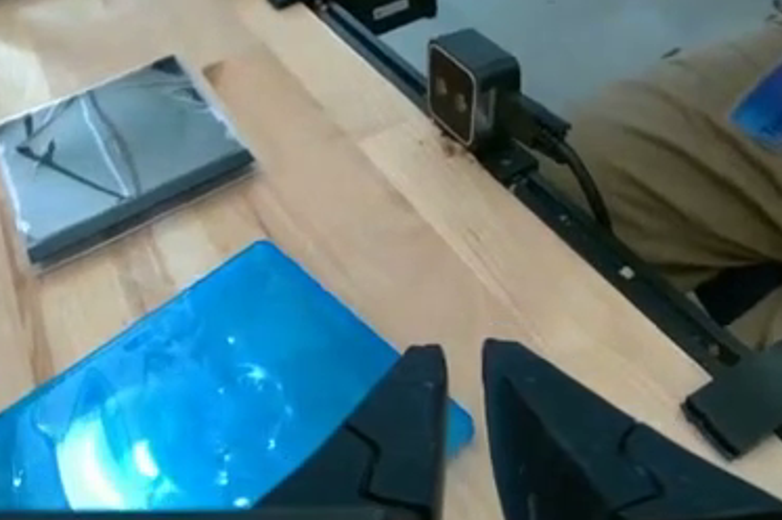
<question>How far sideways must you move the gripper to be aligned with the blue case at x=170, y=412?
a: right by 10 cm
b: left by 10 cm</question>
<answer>b: left by 10 cm</answer>
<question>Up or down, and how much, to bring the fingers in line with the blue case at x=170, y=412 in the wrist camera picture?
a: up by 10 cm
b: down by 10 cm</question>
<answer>b: down by 10 cm</answer>
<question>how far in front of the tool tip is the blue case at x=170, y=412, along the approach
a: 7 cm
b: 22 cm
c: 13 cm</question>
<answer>c: 13 cm</answer>
